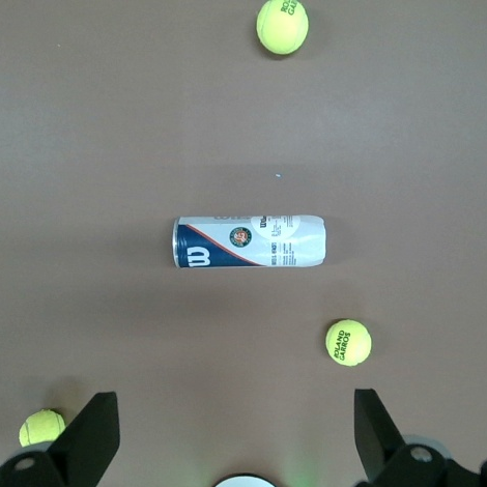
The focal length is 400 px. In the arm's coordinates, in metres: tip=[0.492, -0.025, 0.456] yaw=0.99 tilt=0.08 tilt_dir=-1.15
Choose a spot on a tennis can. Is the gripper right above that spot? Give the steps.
Tennis can: at (250, 241)
Going straight down, the gripper lands at: (264, 242)
Gap right in the image ≈ -0.019 m
Gap up in the image ≈ 0.000 m
Image right, in the arm's axes = (cos(yaw), sin(yaw)) = (cos(0.99), sin(0.99)) = (0.549, 0.836)
Image up, in the arm's axes = (-sin(yaw), cos(yaw)) = (-0.836, 0.549)
Move = gap right × image right + gap up × image up = -0.019 × (0.549, 0.836) + 0.000 × (-0.836, 0.549) = (-0.010, -0.016) m
Goal = tip + move = (0.492, -0.025) + (-0.010, -0.016) = (0.482, -0.041) m
Distance to move = √((-0.010)² + (-0.016)²) = 0.019 m
Lined up (within 0.02 m)? 0.019 < 0.02, so yes
